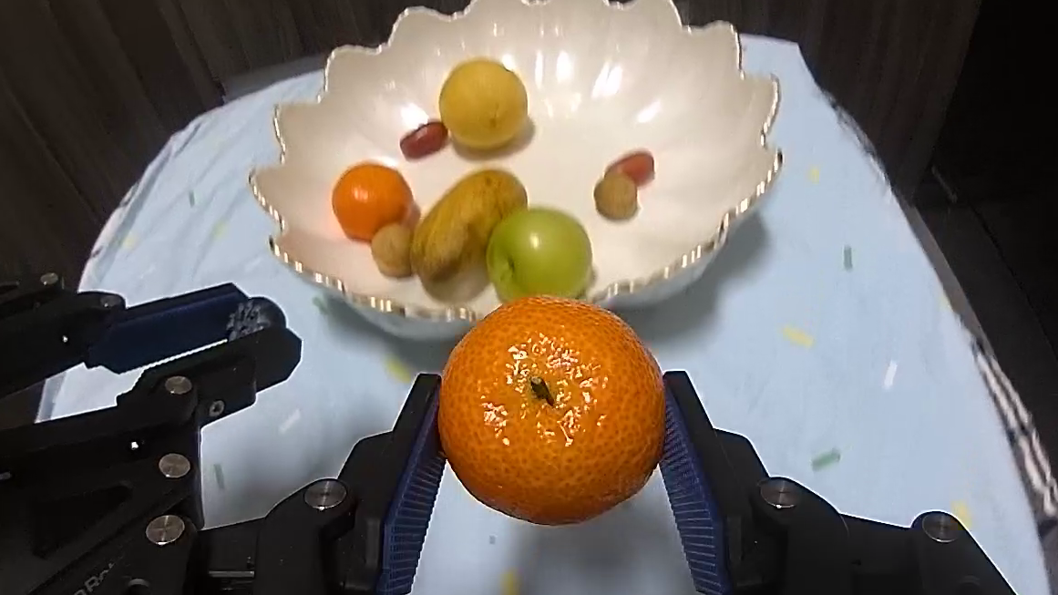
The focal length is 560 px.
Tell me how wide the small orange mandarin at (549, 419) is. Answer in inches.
1.7 in

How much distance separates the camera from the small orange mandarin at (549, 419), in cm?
9.2 cm

